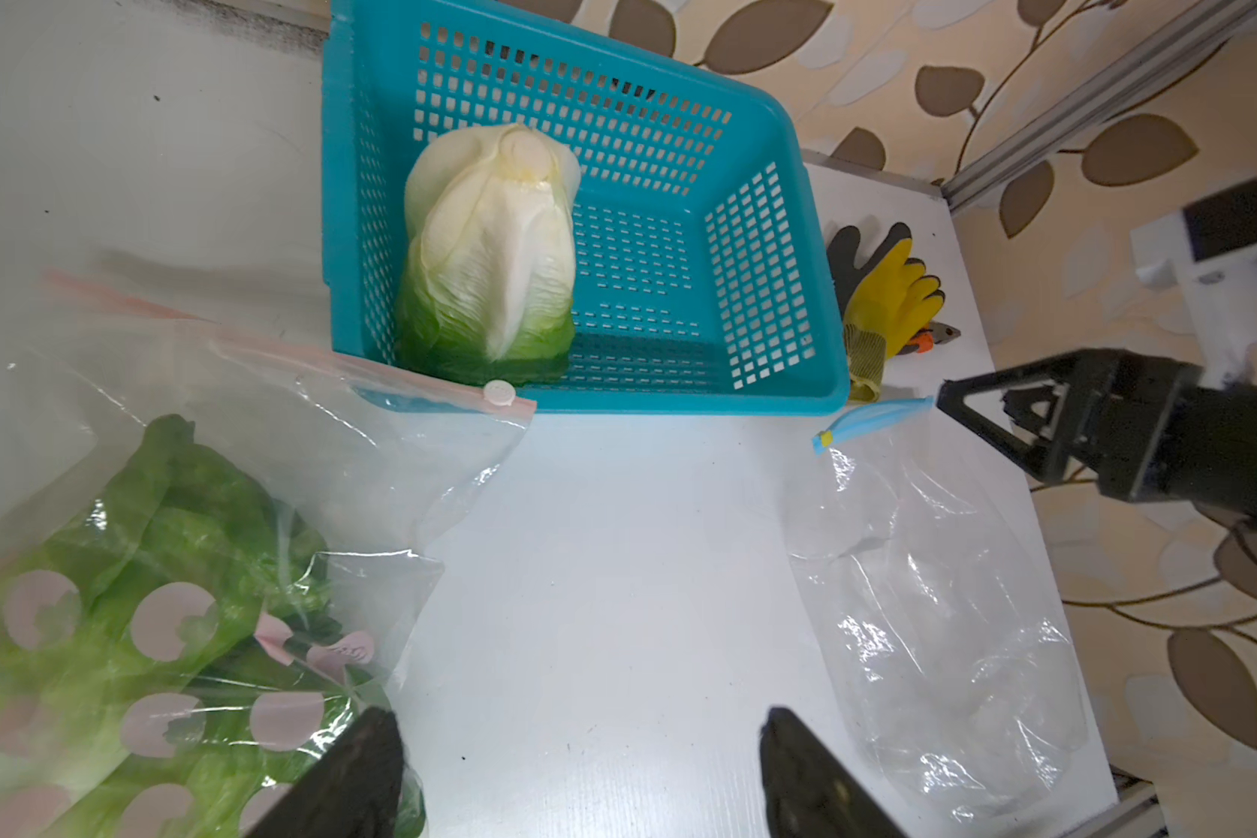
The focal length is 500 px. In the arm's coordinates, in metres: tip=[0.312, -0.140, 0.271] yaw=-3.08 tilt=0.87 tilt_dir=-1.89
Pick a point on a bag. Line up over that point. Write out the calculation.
Bag: at (158, 636)
Where the gripper would land: (417, 658)
Gap right in the picture ≈ -0.107 m
Gap up in the picture ≈ 0.016 m
Picture right, in the arm's axes = (cos(yaw), sin(yaw)) = (cos(-3.08), sin(-3.08)) = (-0.998, -0.062)
Picture up, in the arm's axes = (-sin(yaw), cos(yaw)) = (0.062, -0.998)
Move = gap right · picture right + gap up · picture up = -0.107 · (-0.998, -0.062) + 0.016 · (0.062, -0.998) = (0.108, -0.009) m
Goal = tip + move = (0.312, -0.140) + (0.108, -0.009) = (0.420, -0.149) m
Length of the move = √(0.108² + (-0.009)²) = 0.108 m
Already lined up (within 0.02 m)? 0.108 ≥ 0.02, so no
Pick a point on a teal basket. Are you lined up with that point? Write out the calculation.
Teal basket: at (704, 305)
Where the gripper would land: (417, 658)
Gap right in the picture ≈ 0.230 m
Gap up in the picture ≈ 0.288 m
Picture right, in the arm's axes = (cos(yaw), sin(yaw)) = (cos(-3.08), sin(-3.08)) = (-0.998, -0.062)
Picture up, in the arm's axes = (-sin(yaw), cos(yaw)) = (0.062, -0.998)
Move = gap right · picture right + gap up · picture up = 0.230 · (-0.998, -0.062) + 0.288 · (0.062, -0.998) = (-0.212, -0.302) m
Goal = tip + move = (0.312, -0.140) + (-0.212, -0.302) = (0.100, -0.442) m
Length of the move = √((-0.212)² + (-0.302)²) = 0.369 m
Lined up (within 0.02 m)? 0.369 ≥ 0.02, so no
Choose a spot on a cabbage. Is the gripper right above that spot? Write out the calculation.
Cabbage: at (489, 276)
Where the gripper would land: (417, 658)
Gap right in the picture ≈ 0.003 m
Gap up in the picture ≈ 0.179 m
Picture right, in the arm's axes = (cos(yaw), sin(yaw)) = (cos(-3.08), sin(-3.08)) = (-0.998, -0.062)
Picture up, in the arm's axes = (-sin(yaw), cos(yaw)) = (0.062, -0.998)
Move = gap right · picture right + gap up · picture up = 0.003 · (-0.998, -0.062) + 0.179 · (0.062, -0.998) = (0.008, -0.179) m
Goal = tip + move = (0.312, -0.140) + (0.008, -0.179) = (0.320, -0.319) m
Length of the move = √(0.008² + (-0.179)²) = 0.179 m
Lined up (within 0.02 m)? 0.179 ≥ 0.02, so no
